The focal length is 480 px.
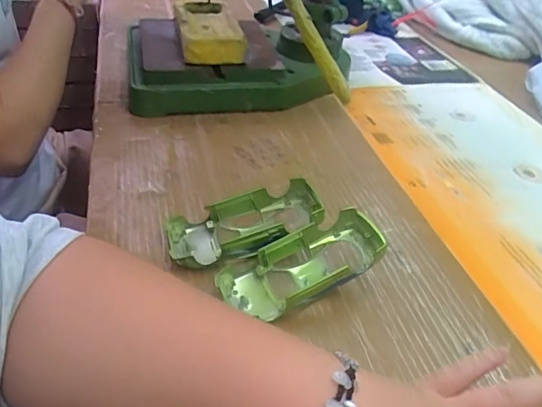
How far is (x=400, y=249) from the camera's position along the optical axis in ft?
1.427

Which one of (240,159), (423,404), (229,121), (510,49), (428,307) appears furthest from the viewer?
(510,49)

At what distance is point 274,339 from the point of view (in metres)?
0.256

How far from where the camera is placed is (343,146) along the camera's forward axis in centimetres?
56.8

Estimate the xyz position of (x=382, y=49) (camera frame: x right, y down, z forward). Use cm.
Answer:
(19.2, -26.5, 82.0)

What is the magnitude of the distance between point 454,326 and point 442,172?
0.741 feet

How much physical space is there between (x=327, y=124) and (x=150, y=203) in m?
0.262

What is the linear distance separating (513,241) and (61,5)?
1.866 feet

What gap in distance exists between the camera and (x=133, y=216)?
42.5 centimetres

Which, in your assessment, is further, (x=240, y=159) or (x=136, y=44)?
(x=136, y=44)

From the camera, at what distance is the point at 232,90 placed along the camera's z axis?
0.594 meters

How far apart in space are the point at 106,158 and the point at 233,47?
204 mm

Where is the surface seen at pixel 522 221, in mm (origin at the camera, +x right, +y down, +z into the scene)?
(255, 19, 484)

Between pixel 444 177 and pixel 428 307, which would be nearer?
pixel 428 307

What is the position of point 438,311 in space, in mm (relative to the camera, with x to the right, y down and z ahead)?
(133, 86, 379)

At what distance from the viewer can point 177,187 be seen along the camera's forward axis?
1.561ft

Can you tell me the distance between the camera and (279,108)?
0.622 meters

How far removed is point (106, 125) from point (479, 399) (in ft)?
1.518

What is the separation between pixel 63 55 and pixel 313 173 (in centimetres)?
43.4

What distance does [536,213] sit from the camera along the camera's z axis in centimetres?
49.5

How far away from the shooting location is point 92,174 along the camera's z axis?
19.31 inches

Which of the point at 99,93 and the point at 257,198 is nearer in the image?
the point at 257,198

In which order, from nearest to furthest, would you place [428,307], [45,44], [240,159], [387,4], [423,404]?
[423,404] → [428,307] → [240,159] → [45,44] → [387,4]
